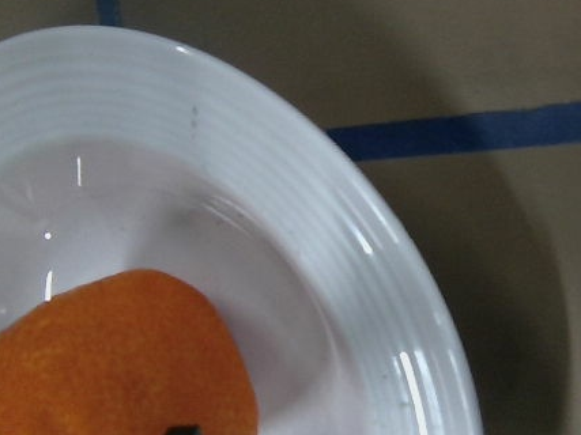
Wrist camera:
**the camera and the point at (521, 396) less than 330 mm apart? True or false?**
true

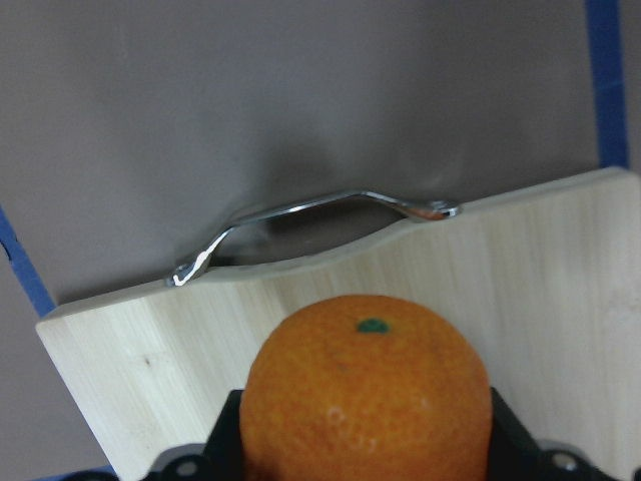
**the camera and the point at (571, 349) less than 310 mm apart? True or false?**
true

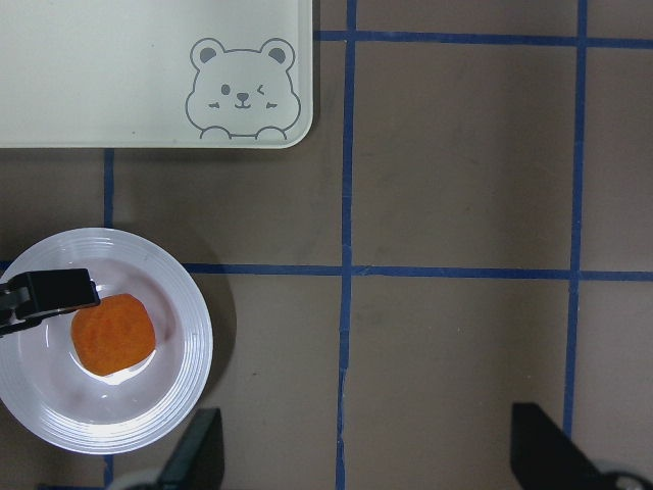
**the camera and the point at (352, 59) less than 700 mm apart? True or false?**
true

